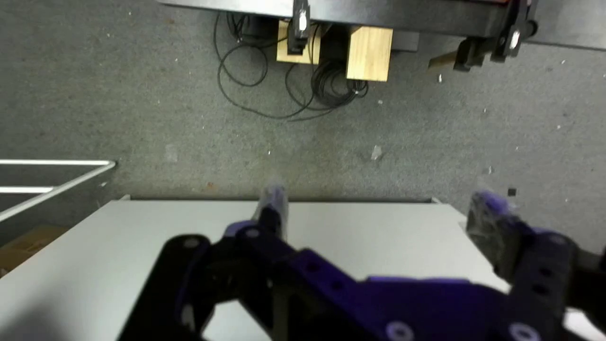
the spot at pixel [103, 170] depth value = 100.1 centimeters
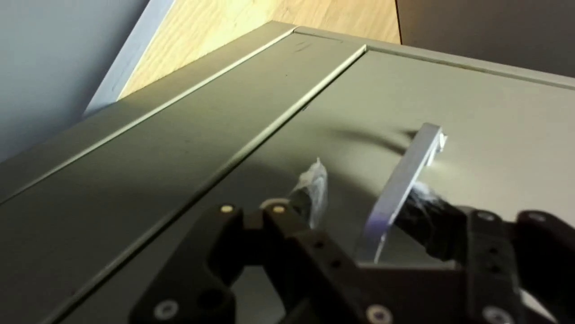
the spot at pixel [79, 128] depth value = 24.0 centimeters
